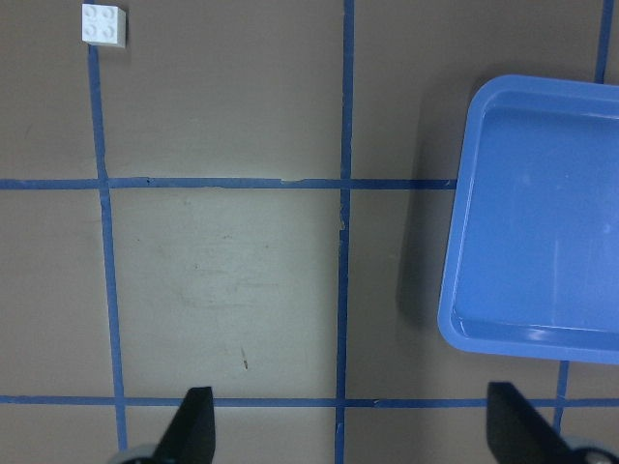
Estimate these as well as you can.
Q1. By how much, and which way, is the tray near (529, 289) off to the side of the gripper? A rough figure will do. Say it as you would aloud.
A1. eight inches to the right

Q2. What forward advance puts the fingertips level with the block? A rough figure will do. Say it as you would aloud.
A2. ten inches

Q3. Measured only along the gripper's pointing direction, how far away from the fingertips is the tray? A rough figure will do. Say it as you would aloud.
A3. twelve inches

